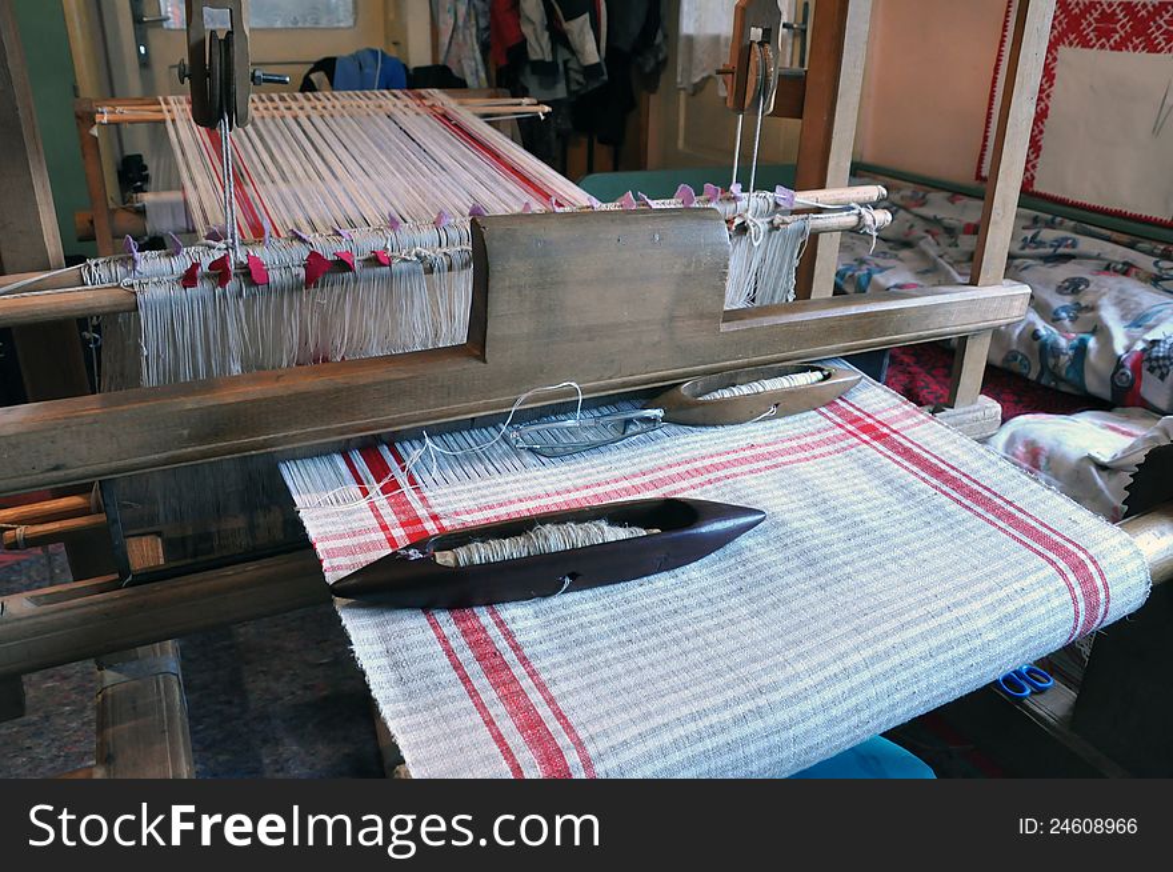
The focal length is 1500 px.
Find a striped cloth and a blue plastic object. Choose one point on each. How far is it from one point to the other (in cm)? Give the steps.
Striped cloth: pixel (723, 627), depth ≈ 84.9 cm
Blue plastic object: pixel (869, 763), depth ≈ 118.1 cm
Offset across the image ≈ 20.9 cm
Depth offset = 118.1 − 84.9 = 33.2 cm
Straight-line distance = √(offset across the image² + depth offset²) = √(20.9² + 33.2²) = 39.2 cm
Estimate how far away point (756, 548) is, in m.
0.912
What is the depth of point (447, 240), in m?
1.024
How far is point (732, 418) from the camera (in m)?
1.036
